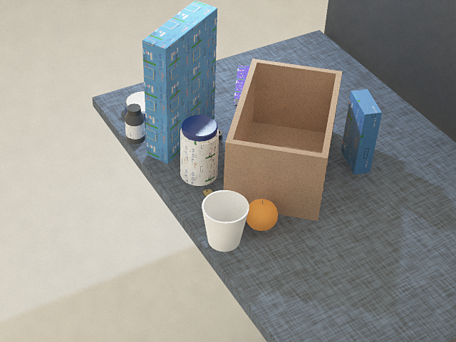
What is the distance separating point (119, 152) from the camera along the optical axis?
9.527 ft

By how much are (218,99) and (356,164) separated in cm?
40.1

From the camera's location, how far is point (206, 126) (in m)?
1.637

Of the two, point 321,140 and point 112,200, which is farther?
point 112,200

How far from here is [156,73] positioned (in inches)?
63.39

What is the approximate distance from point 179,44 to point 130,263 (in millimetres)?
1078

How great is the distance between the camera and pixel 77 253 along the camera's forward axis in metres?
2.530

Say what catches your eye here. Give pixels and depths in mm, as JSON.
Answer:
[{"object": "box", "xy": [179, 76], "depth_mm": 1647}, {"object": "cup", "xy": [224, 211], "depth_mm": 1588}]

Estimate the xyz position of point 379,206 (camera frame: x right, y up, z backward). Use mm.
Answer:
(318, -76, -1678)

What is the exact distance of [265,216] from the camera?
157.3 cm

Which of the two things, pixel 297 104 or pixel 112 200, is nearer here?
pixel 297 104

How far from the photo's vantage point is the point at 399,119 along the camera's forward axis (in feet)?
6.251

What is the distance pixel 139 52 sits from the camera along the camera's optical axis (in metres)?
3.393

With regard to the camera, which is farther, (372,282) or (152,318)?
(152,318)

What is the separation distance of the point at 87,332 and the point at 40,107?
110.1 cm

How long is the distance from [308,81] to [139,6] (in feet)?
6.811

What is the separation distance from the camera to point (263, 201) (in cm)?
157.8

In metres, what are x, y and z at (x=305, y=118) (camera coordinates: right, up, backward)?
(0.178, 0.121, -1.837)
